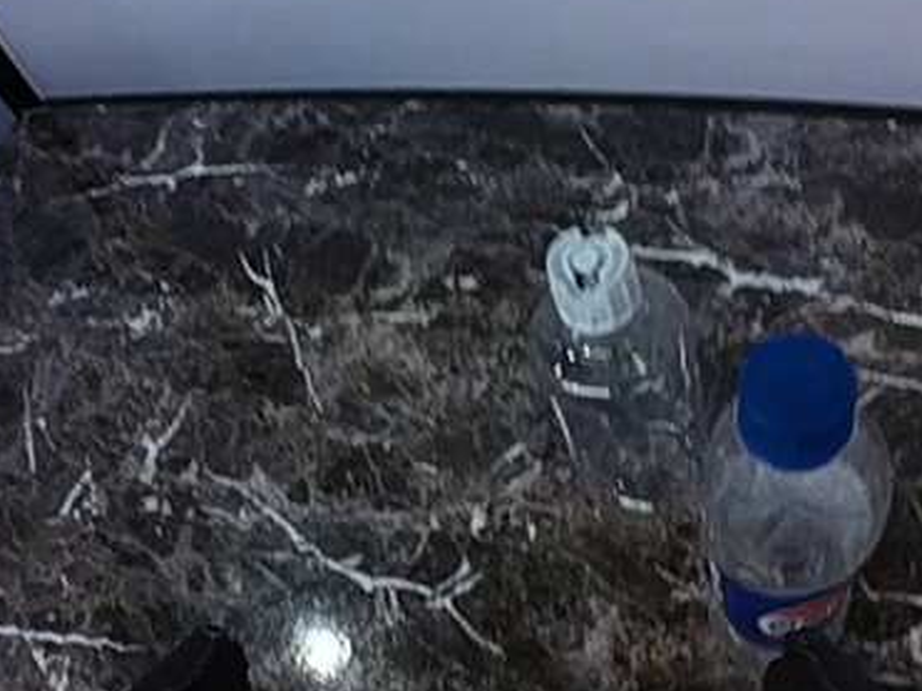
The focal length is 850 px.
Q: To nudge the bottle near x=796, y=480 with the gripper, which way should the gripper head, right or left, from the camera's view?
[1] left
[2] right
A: [2]
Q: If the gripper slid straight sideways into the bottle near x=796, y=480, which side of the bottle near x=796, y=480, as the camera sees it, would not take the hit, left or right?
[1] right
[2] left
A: [1]
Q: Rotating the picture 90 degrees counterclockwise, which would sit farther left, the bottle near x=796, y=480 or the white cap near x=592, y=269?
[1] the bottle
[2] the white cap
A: [2]
